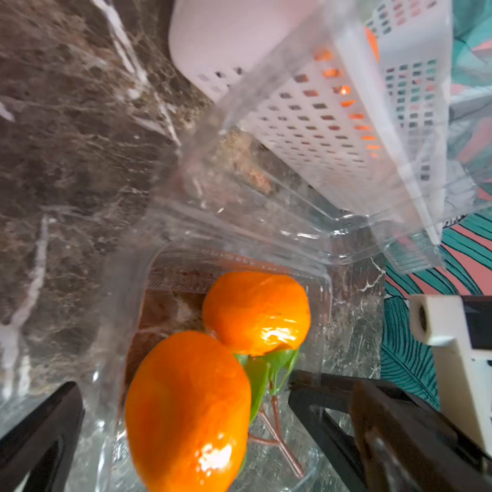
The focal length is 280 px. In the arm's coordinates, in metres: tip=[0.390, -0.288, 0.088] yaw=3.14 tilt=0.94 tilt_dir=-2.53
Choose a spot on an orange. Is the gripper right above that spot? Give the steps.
Orange: at (189, 393)
Going straight down, the gripper lands at: (113, 345)
Error right in the picture ≈ 0.010 m
Error up in the picture ≈ -0.011 m
Picture right, in the arm's axes = (cos(yaw), sin(yaw)) = (cos(3.14), sin(3.14)) = (-1.000, 0.002)
Picture up, in the arm's axes = (-sin(yaw), cos(yaw)) = (-0.002, -1.000)
Move = error right × picture right + error up × picture up = 0.010 × (-1.000, 0.002) + (-0.011) × (-0.002, -1.000) = (-0.010, 0.011) m
New position = tip + move = (0.390, -0.288) + (-0.010, 0.011) = (0.380, -0.277) m
Length of the move = √((-0.010)² + 0.011²) = 0.015 m
Lined up (within 0.02 m)? 0.015 < 0.02, so yes
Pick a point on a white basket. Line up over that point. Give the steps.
White basket: at (353, 121)
Going straight down, the gripper lands at: (113, 345)
Error right in the picture ≈ 0.076 m
Error up in the picture ≈ 0.104 m
Picture right, in the arm's axes = (cos(yaw), sin(yaw)) = (cos(3.14), sin(3.14)) = (-1.000, 0.002)
Picture up, in the arm's axes = (-sin(yaw), cos(yaw)) = (-0.002, -1.000)
Move = error right × picture right + error up × picture up = 0.076 × (-1.000, 0.002) + 0.104 × (-0.002, -1.000) = (-0.076, -0.104) m
New position = tip + move = (0.390, -0.288) + (-0.076, -0.104) = (0.314, -0.392) m
Length of the move = √((-0.076)² + (-0.104)²) = 0.129 m
Lined up already (within 0.02 m)? 0.129 ≥ 0.02, so no
